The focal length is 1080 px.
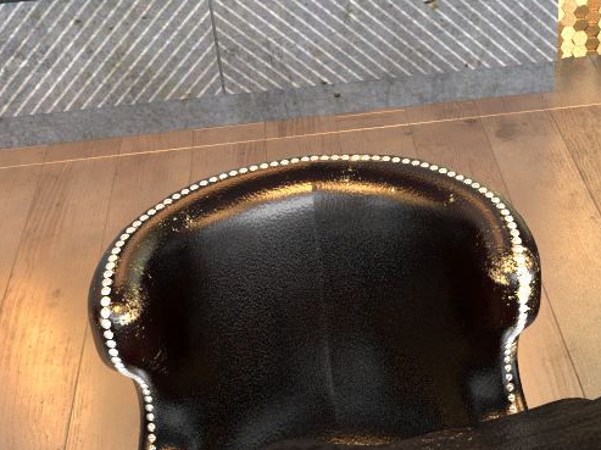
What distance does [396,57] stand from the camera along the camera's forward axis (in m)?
3.49

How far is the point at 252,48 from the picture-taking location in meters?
3.45

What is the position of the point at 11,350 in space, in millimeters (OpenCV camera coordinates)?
(-714, 310, 2821)

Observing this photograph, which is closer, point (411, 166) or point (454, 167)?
point (411, 166)

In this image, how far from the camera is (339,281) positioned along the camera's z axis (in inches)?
53.3

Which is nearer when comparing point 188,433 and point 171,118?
point 188,433

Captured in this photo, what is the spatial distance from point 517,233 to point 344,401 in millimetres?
371

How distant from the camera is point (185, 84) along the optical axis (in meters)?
3.52

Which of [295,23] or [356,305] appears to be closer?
[356,305]

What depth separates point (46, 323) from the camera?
2.89 m

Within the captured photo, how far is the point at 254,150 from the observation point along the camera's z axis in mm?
3493

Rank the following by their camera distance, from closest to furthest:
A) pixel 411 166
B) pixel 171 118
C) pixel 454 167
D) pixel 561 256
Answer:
pixel 411 166 < pixel 561 256 < pixel 454 167 < pixel 171 118

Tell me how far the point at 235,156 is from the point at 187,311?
220 cm

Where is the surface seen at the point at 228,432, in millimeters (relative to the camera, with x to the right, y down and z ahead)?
(-88, 257, 1386)

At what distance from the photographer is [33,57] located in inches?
136

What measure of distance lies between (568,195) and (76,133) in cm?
162

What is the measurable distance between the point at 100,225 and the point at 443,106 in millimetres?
1187

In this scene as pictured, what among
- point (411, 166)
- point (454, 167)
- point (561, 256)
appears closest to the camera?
point (411, 166)

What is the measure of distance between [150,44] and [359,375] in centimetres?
223

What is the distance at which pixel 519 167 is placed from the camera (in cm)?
326

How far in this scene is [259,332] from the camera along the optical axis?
53.8 inches

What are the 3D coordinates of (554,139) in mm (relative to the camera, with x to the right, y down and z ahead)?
(804, -270, 3366)

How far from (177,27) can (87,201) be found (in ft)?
1.98
